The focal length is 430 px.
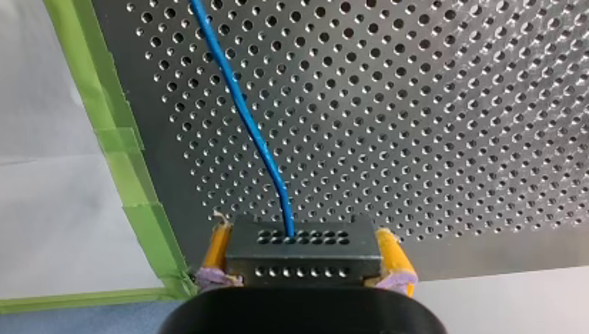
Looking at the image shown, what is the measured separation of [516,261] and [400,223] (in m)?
0.14

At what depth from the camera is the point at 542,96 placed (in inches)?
14.79

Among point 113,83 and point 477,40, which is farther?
point 113,83

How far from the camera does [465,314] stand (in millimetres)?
681

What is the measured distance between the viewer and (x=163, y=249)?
496 millimetres

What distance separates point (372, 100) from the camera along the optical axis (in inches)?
15.15

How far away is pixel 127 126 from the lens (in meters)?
0.41

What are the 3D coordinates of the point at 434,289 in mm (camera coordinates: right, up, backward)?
(211, -184, -644)

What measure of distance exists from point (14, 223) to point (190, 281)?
213 millimetres

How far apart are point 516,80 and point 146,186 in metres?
0.37

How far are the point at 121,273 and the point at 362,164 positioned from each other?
0.33m

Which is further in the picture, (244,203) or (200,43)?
(244,203)

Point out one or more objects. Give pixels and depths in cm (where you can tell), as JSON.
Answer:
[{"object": "tabletop", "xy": [457, 102], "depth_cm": 38.1}, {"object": "connector", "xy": [301, 259]}]

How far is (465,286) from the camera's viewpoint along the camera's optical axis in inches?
25.00

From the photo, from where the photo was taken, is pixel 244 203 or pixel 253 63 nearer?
pixel 253 63

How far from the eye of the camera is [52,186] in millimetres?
464

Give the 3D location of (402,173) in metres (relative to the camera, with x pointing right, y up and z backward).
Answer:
(0.107, -0.006, -0.424)

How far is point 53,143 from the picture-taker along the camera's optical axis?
1.424ft
